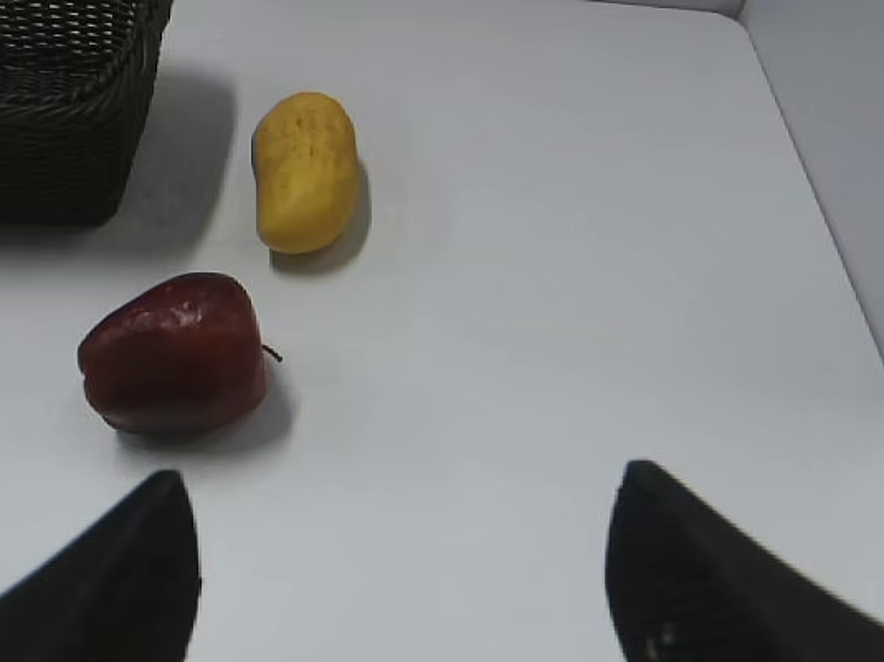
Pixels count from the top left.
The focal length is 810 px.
the mango at (304, 170) distance along gripper axis = 351 millimeters.
gripper tip distance to the apple at (177, 354) = 250 millimeters.
the mango at (304, 170) L/R = Left.
